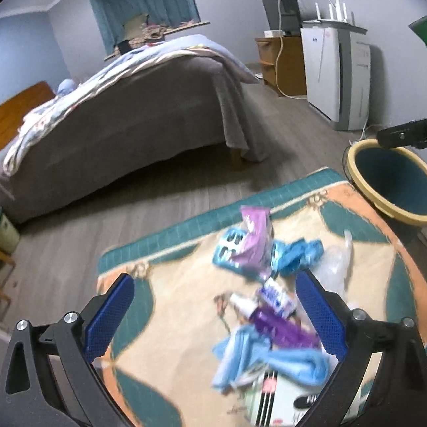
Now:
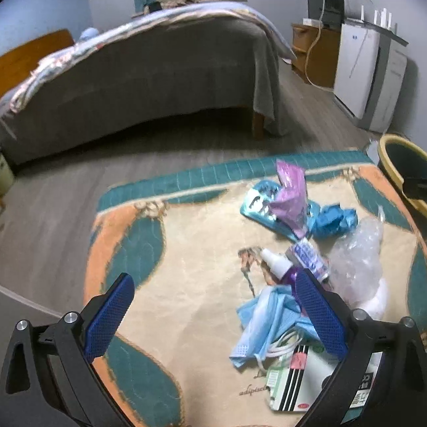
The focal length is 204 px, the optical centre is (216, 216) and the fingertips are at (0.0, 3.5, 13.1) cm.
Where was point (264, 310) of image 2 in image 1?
[233, 347]
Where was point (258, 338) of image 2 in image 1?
[230, 369]
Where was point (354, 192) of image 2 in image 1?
[321, 218]
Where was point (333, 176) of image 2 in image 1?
[299, 208]
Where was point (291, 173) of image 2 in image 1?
[254, 218]
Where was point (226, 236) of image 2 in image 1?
[203, 286]
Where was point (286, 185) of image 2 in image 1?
[250, 231]
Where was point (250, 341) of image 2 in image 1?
[224, 372]
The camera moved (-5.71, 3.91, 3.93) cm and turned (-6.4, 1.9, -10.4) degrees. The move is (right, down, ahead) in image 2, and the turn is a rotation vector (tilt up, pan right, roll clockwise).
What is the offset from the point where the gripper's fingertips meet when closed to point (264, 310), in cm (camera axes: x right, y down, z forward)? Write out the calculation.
Match in image 1: (233, 347)
Lens distortion: too large to triangulate
Depth ≈ 16.8 cm
Right of the camera ≈ 4.4 cm
Down from the camera ≈ 8.5 cm
From the fingertips = (right, down, depth) − fingertips = (4.4, 8.5, 16.8) − (0.0, 3.5, 13.1) = (4.4, 5.0, 3.7) cm
Between the fingers? no
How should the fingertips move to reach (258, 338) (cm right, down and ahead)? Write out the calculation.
Match in image 1: (230, 369)
Lens distortion: too large to triangulate
Depth ≈ 15.7 cm
Right of the camera ≈ 3.8 cm
Down from the camera ≈ 10.9 cm
From the fingertips = (right, down, depth) − fingertips = (3.8, 10.9, 15.7) − (0.0, 3.5, 13.1) = (3.8, 7.4, 2.6) cm
Between the fingers? no
